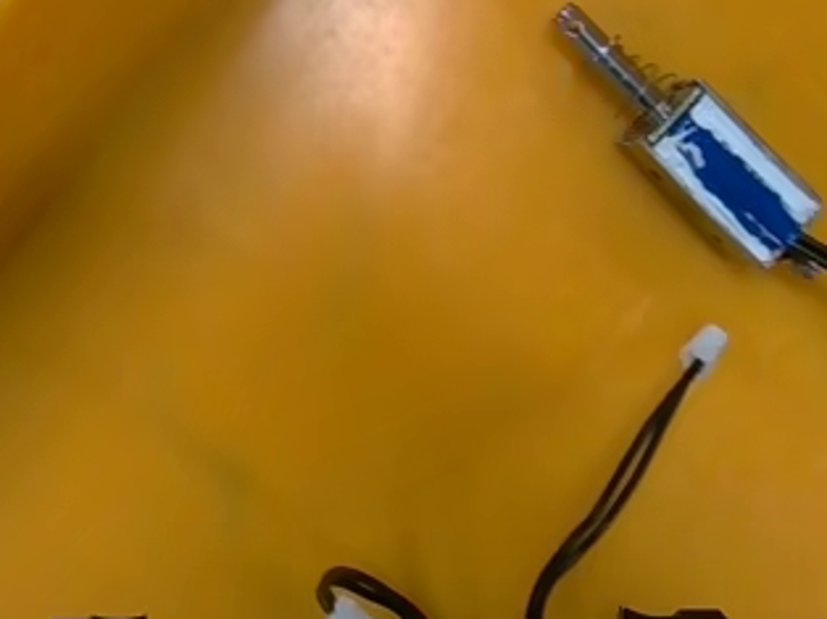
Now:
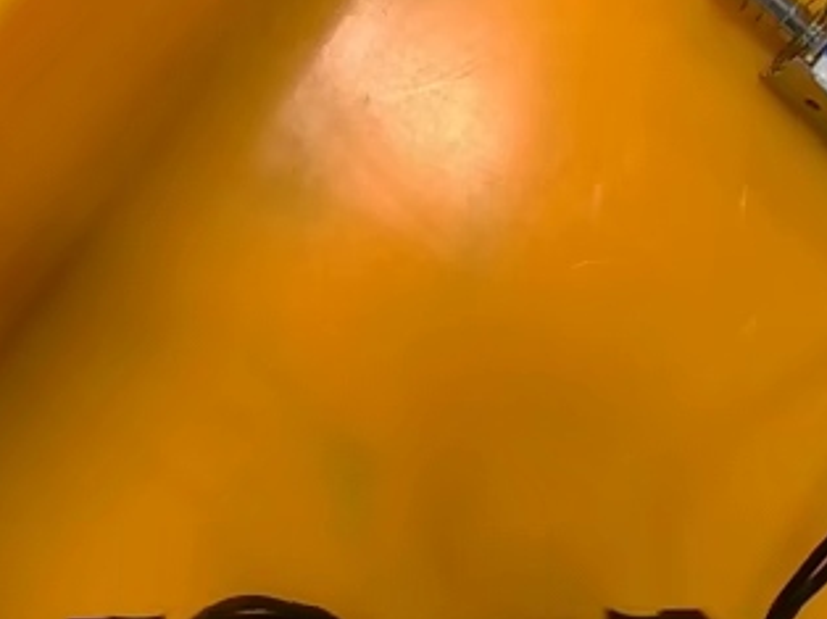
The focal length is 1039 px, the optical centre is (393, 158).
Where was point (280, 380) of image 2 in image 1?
[175, 404]
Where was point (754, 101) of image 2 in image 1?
[609, 164]
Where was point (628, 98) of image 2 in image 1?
[495, 159]
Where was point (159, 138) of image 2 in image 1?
[66, 185]
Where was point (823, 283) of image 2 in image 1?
[660, 328]
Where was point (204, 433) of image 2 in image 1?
[105, 449]
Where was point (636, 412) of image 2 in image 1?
[490, 437]
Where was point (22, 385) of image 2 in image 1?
out of view
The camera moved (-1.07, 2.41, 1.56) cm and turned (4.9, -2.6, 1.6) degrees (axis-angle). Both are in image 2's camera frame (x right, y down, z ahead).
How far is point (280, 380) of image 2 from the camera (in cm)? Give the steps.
Match in image 1: (175, 404)
Lens distortion: small
With the camera's turn undone = (175, 404) rotated by (-4.9, 2.6, -1.6) degrees = (227, 503)
Parallax in y = 503 - 380 = 123 px
Pixels from centre = 503 - 158 = 345 px
Depth = (focal length × move down - pixels from centre × move ahead) / parallax = (1039 × 2.41 - 345 × 1.56) / 123 = (2503.99 - 538.2) / 123 = 1965.79 / 123 = 16.0 cm
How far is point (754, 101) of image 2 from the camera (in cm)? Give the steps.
Match in image 1: (609, 164)
Lens distortion: small
With the camera's turn undone = (609, 164) rotated by (-4.9, 2.6, -1.6) degrees = (661, 247)
Parallax in y = 247 - 101 = 146 px
Pixels from centre = 247 - 158 = 89 px
Depth = (focal length × move down - pixels from centre × move ahead) / parallax = (1039 × 2.41 - 89 × 1.56) / 146 = (2503.99 - 138.84) / 146 = 2365.15 / 146 = 16.2 cm
